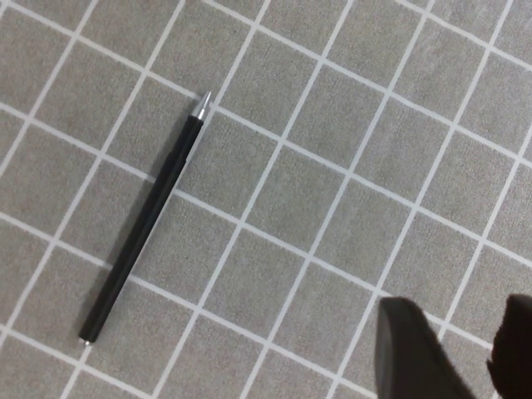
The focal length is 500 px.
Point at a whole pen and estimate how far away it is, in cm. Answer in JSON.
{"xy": [145, 216], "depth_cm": 25.8}
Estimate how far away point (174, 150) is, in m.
0.260
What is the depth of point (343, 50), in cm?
27.4
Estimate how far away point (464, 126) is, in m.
0.272
